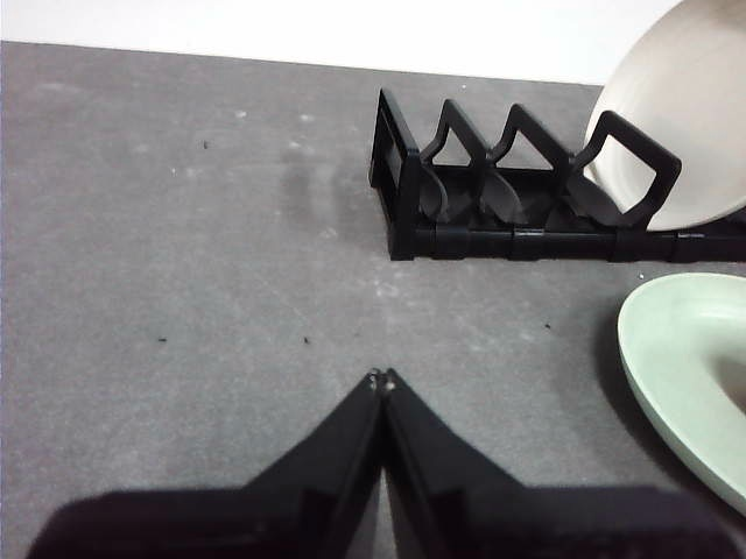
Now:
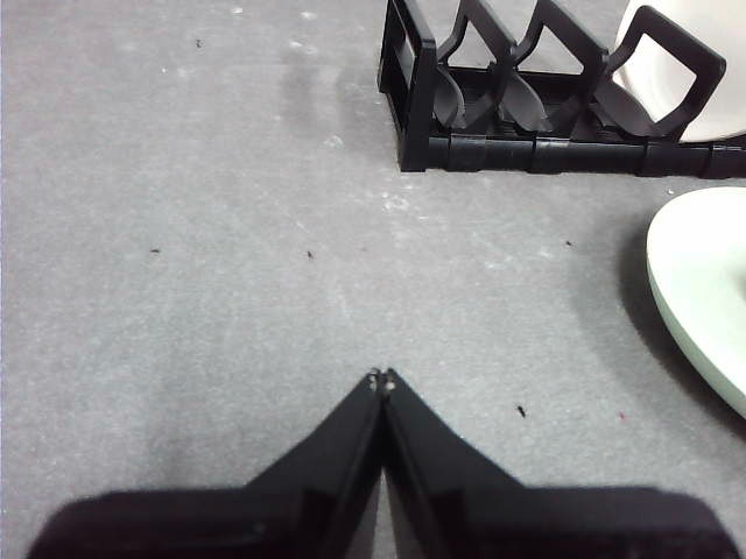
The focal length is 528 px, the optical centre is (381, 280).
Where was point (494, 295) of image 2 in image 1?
[479, 377]
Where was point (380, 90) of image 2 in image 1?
[371, 185]
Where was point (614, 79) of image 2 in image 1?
[585, 174]
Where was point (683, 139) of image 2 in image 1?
[650, 228]
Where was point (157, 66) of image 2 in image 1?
[168, 167]
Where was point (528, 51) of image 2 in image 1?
[504, 152]
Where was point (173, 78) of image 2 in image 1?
[182, 178]
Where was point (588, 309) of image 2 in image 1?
[567, 389]
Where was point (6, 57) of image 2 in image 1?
[27, 159]
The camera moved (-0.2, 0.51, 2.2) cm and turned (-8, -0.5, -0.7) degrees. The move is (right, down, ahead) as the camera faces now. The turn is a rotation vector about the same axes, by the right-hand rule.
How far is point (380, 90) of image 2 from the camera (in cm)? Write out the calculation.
In image 1: (371, 185)
Lens distortion: small
Corrected for the turn = (371, 185) rotated by (8, 0.5, 0.7) degrees = (377, 106)
Disparity in y = 106 - 90 = 16 px
Pixels from centre = 106 - 280 = -174 px
Depth = (focal length * move down - pixels from centre * move ahead) / disparity = (528 * 0.51 - (-174) * 2.2) / 16 = (269.28 - (-382.8)) / 16 = 652.08 / 16 = 40.8 cm
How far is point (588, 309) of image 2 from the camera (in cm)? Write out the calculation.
In image 1: (567, 389)
Lens distortion: small
Corrected for the turn = (567, 389) rotated by (8, 0.5, 0.7) degrees = (568, 316)
Disparity in x = 568 - 588 = -20 px
Pixels from centre = 568 - 381 = 187 px
Depth = (focal length * move right - pixels from centre * move ahead) / disparity = (528 * (-0.2) - 187 * 2.2) / (-20) = (-105.6 - 411.4) / (-20) = -517 / (-20) = 25.9 cm
